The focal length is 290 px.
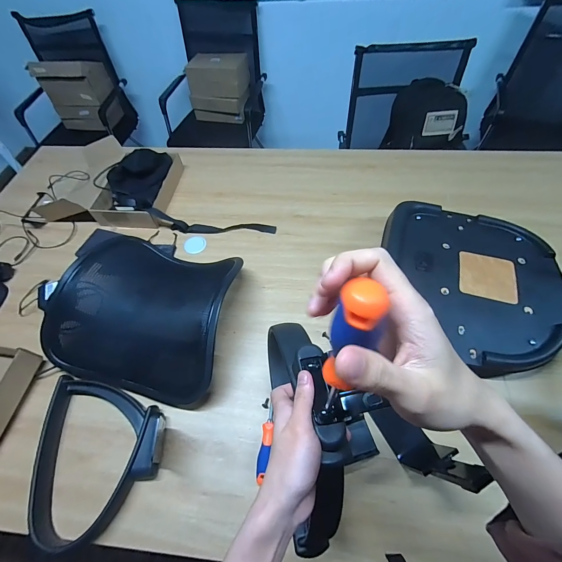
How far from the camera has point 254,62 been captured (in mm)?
1776

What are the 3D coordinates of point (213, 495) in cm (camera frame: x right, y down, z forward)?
(-13.0, 41.7, 56.1)

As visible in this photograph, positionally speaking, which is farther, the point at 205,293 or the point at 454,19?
the point at 454,19

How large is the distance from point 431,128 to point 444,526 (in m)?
1.299

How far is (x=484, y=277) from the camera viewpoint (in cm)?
69.2

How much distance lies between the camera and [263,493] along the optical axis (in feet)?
0.862

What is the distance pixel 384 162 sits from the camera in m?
1.047

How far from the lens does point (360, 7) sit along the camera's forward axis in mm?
1763

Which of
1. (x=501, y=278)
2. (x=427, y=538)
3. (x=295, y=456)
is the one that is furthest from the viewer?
(x=501, y=278)

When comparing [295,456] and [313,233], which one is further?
[313,233]

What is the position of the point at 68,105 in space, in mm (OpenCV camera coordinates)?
(-1360, -1124, 1852)

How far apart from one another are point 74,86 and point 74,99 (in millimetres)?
92

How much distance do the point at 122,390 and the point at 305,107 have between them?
227.4cm

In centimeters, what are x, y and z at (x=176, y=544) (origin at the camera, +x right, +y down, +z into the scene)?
(-19.0, 47.7, 52.3)

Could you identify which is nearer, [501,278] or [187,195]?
[501,278]

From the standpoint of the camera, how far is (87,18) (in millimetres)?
1681

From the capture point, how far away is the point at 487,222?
801mm

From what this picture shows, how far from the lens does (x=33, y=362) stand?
2.244ft

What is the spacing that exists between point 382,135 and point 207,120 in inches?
48.38

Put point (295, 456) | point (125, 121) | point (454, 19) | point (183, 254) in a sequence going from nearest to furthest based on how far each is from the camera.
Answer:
point (295, 456), point (183, 254), point (454, 19), point (125, 121)

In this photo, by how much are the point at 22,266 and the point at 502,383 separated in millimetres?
1332

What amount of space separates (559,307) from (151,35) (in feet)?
8.372

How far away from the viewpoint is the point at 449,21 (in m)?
1.674
